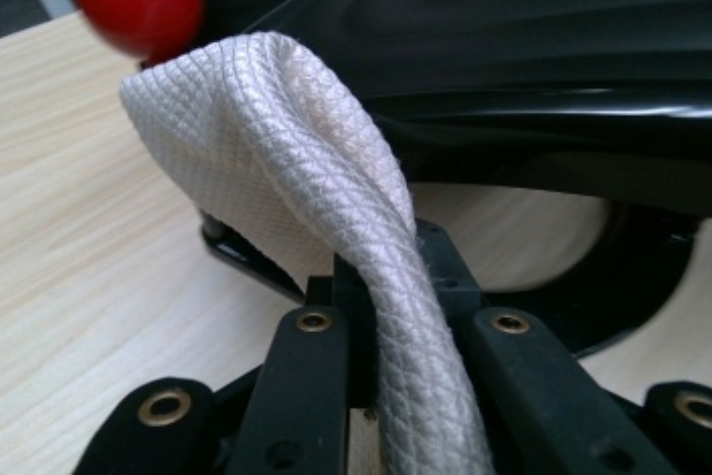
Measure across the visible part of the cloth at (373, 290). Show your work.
True size ≈ 9.2 cm
Opposite edges: (197, 50), (489, 448)
Size in pixels = √((489 - 197)² + (448 - 50)²) = 494 px
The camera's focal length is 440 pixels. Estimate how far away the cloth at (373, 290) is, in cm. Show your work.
Distance from the camera = focal length × true size / size in pixels = 440 × 9.2 / 494 = 8.2 cm
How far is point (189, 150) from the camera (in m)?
0.105
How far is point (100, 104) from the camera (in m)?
0.280
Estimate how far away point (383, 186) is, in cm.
9.1
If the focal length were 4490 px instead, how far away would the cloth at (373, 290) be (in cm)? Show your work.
Distance from the camera = focal length × true size / size in pixels = 4490 × 9.2 / 494 = 83.6 cm
